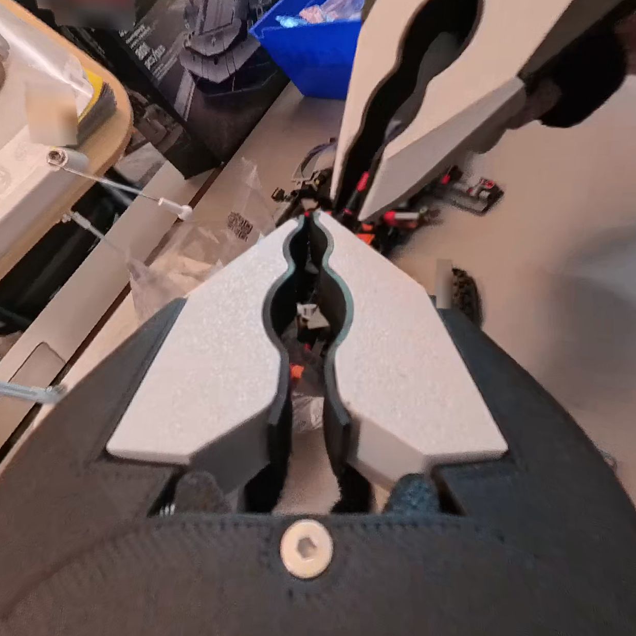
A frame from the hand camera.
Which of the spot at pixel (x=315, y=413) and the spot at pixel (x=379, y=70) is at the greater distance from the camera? The spot at pixel (x=315, y=413) is farther.
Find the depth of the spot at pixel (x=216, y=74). The depth is 485 millimetres.
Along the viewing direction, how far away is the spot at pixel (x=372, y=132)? Around 139 millimetres.
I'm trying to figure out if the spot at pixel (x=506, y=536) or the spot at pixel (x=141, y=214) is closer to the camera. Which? Pretty sure it's the spot at pixel (x=506, y=536).
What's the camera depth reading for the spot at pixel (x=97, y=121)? It's 277 millimetres away.
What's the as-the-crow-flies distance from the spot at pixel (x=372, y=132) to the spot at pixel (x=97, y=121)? Best guess: 238 millimetres.
